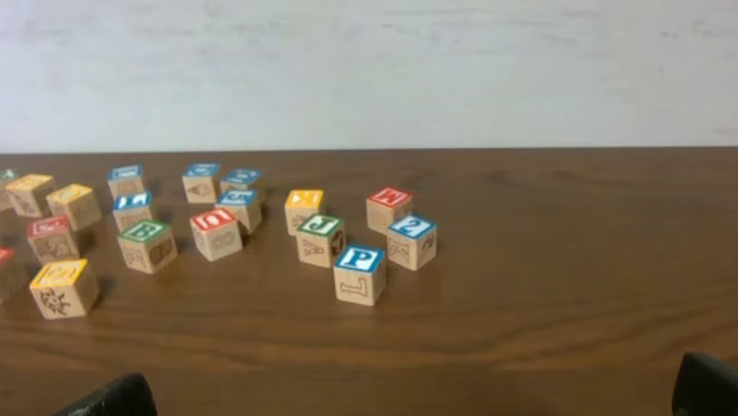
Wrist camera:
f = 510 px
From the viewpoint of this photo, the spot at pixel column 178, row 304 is 38.6 cm away.
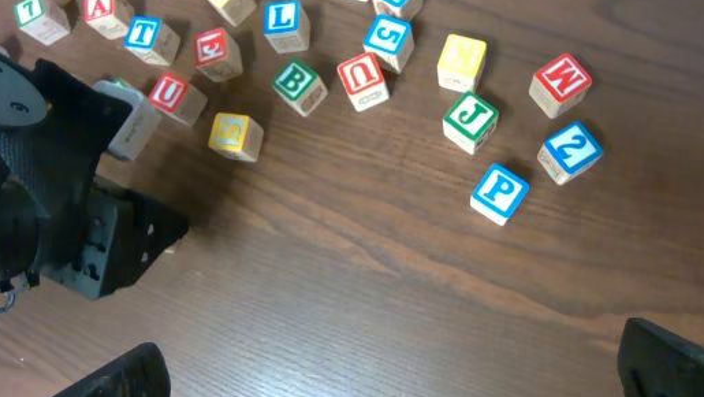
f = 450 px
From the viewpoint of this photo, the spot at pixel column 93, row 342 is 38.3 cm away.
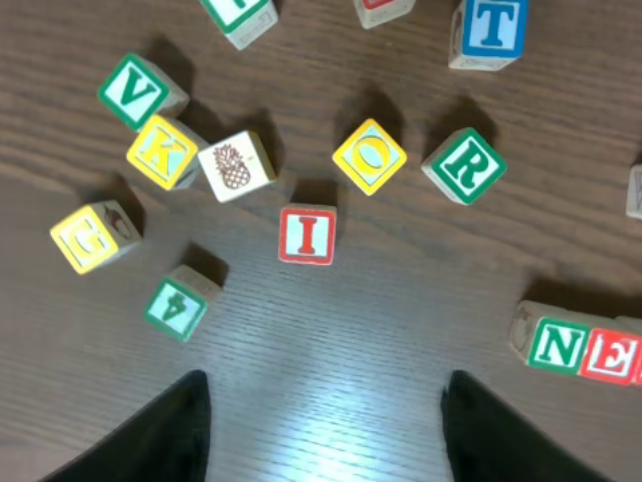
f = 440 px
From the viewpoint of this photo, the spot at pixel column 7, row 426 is 30.3 cm away.
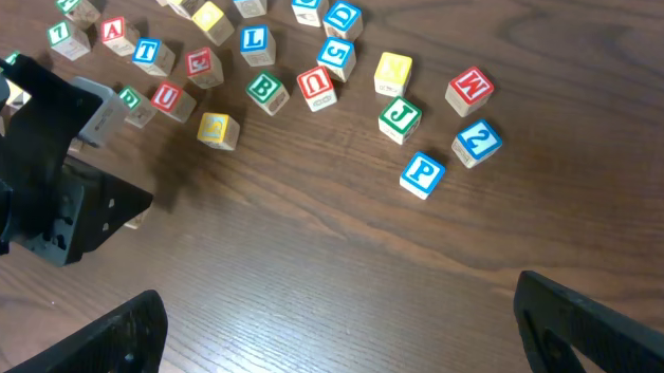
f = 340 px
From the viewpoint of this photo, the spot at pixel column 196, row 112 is 39.7 cm away.
